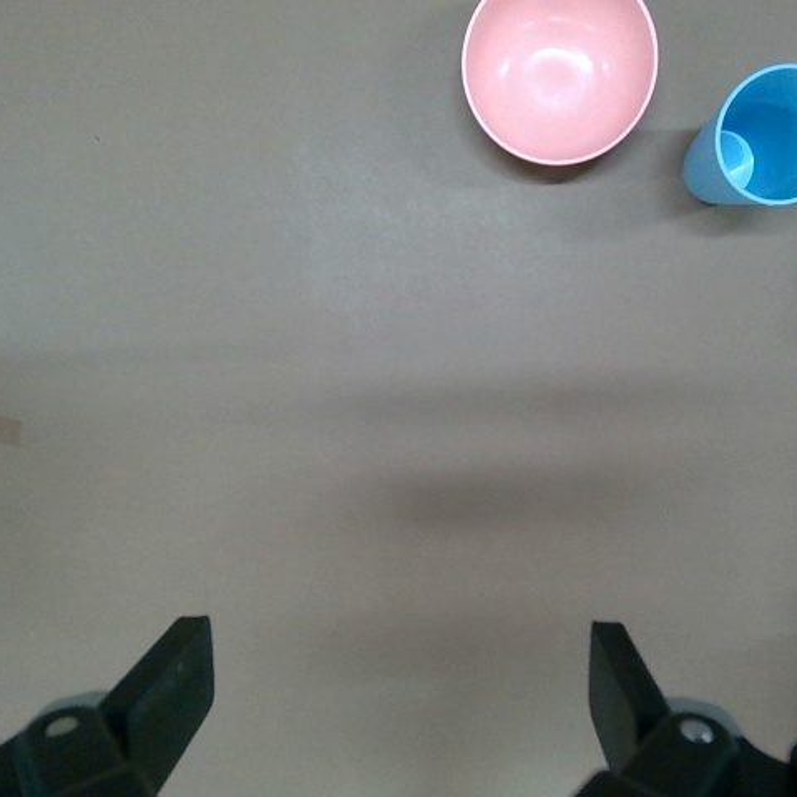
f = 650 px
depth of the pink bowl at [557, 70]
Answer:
The pink bowl at [557, 70] sits about 478 millimetres away.
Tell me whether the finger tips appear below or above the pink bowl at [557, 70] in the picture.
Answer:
The finger tips appear below the pink bowl at [557, 70] in the picture.
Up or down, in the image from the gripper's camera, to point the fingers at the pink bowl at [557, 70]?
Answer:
Up in the wrist-cam view.
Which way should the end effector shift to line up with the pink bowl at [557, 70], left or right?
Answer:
Right for the pink bowl at [557, 70].
